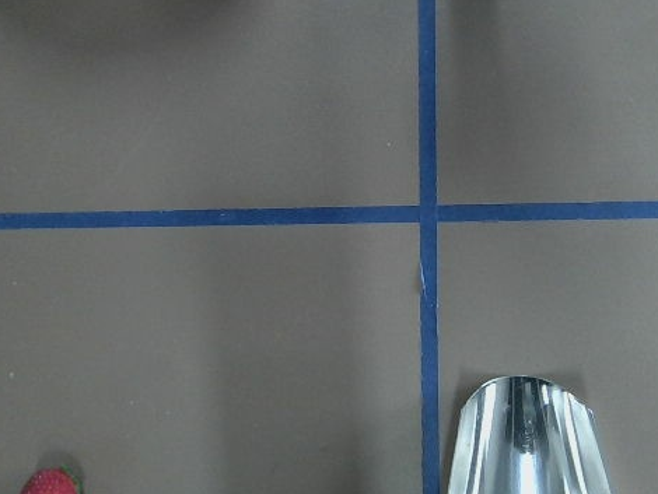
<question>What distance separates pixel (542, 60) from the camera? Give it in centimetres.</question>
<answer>Approximately 36.6 centimetres.</answer>
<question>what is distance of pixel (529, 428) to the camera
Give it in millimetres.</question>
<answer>It's roughly 355 millimetres from the lens.</answer>
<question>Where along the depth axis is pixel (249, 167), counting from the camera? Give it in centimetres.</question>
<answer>Somewhere near 39.2 centimetres.</answer>
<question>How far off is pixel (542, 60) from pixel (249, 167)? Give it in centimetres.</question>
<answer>Just about 18.2 centimetres.</answer>
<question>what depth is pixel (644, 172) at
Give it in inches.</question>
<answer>It's about 14.1 inches away.</answer>
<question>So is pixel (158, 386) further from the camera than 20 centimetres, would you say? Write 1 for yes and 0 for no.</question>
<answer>1</answer>
